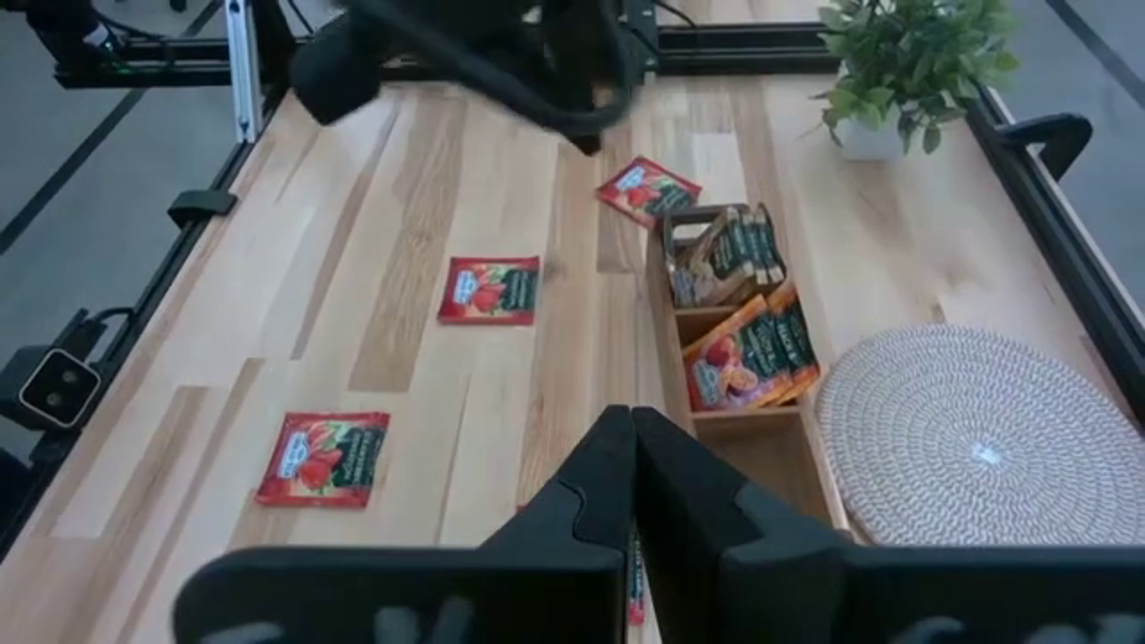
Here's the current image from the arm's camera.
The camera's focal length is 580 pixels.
Is the red strawberry sachet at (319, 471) narrower than a width of 9.7 cm?
a: No
b: Yes
Answer:
b
Toward the red strawberry sachet: must the wooden tray at (764, 439) shift left or right in the frame?
a: left
b: right
Answer:
a
